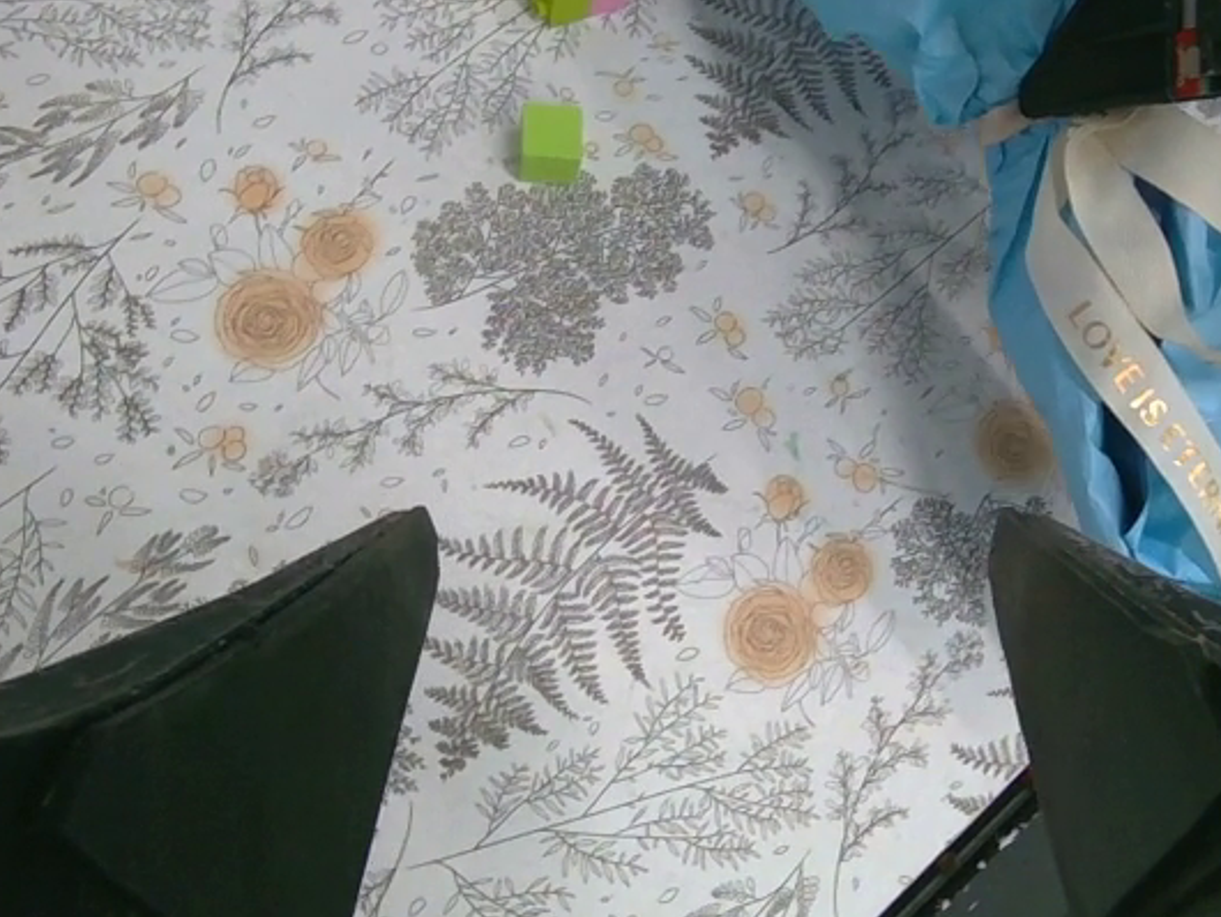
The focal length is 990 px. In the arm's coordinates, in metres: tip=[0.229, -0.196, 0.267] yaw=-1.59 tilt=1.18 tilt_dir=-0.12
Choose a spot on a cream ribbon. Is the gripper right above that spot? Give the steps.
Cream ribbon: pixel (1104, 279)
Where the gripper would land: (557, 646)
Error right in the image ≈ 0.169 m
Error up in the image ≈ 0.118 m
Image right, in the arm's axes = (cos(yaw), sin(yaw)) = (cos(-1.59), sin(-1.59)) = (-0.019, -1.000)
Image up, in the arm's axes = (-sin(yaw), cos(yaw)) = (1.000, -0.019)
Move = error right × image right + error up × image up = 0.169 × (-0.019, -1.000) + 0.118 × (1.000, -0.019) = (0.115, -0.171) m
Goal = tip + move = (0.229, -0.196) + (0.115, -0.171) = (0.344, -0.367) m
Length of the move = √(0.115² + (-0.171)²) = 0.206 m
Lined up (within 0.02 m)? 0.206 ≥ 0.02, so no
